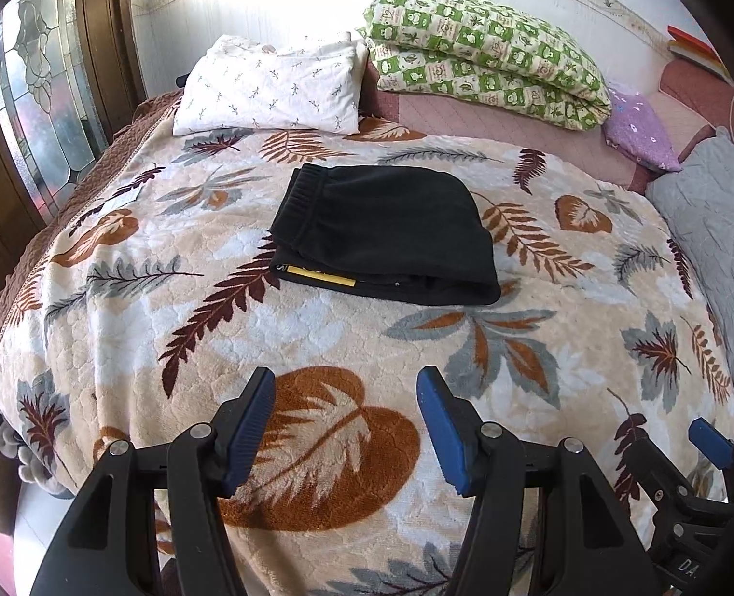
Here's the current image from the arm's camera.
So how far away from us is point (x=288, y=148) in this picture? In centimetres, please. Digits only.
44.4
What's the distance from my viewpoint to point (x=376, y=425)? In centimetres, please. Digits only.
17.9
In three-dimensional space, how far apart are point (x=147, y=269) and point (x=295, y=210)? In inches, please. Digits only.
7.2
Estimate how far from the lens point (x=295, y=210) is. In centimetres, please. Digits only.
22.4
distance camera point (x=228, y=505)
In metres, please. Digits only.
0.131
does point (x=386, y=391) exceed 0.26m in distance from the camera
No.
